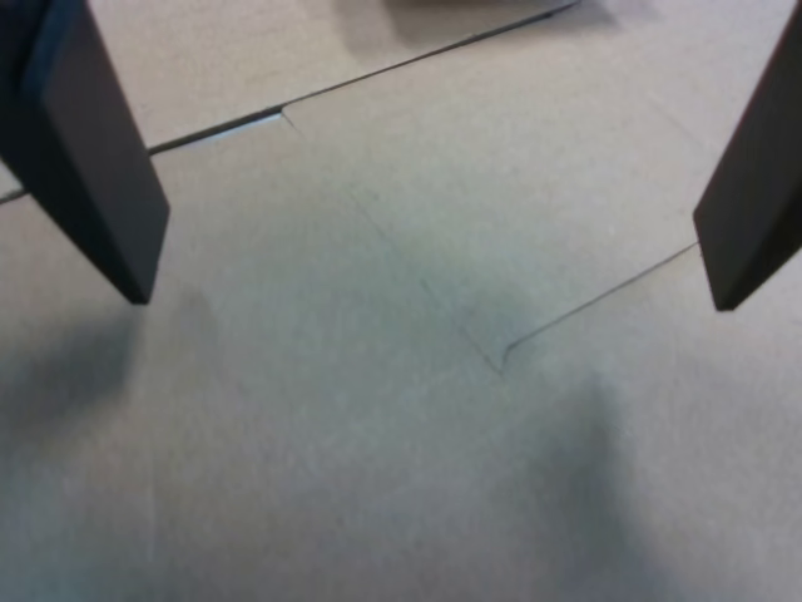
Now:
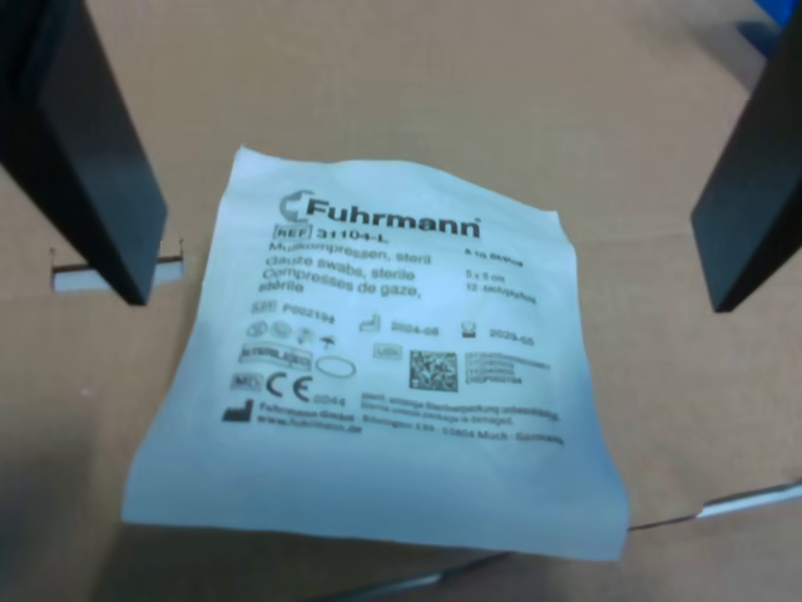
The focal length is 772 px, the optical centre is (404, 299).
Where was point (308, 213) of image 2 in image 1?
out of view
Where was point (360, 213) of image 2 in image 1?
out of view
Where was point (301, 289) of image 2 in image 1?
out of view
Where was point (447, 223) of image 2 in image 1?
out of view
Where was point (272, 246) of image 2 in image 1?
out of view
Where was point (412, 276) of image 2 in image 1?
out of view
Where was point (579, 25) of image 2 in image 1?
out of view
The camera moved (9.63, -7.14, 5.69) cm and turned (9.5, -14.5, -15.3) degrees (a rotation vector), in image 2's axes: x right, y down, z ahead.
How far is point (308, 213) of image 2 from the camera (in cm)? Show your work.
Same point in image 1: out of view, so can't triangulate
Depth ≈ 15.8 cm
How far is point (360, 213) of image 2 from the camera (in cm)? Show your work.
Same point in image 1: out of view, so can't triangulate
Depth ≈ 16.0 cm
